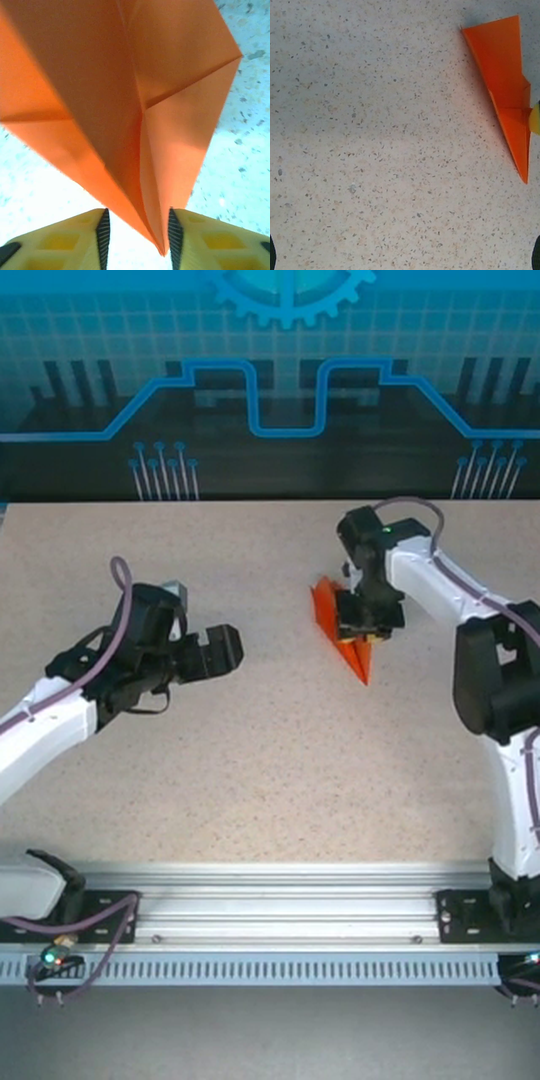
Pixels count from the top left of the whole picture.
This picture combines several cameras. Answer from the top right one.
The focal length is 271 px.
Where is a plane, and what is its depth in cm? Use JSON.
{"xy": [503, 73], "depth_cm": 31.9}
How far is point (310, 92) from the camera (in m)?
0.252
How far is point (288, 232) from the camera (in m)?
0.221
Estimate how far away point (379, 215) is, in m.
0.256
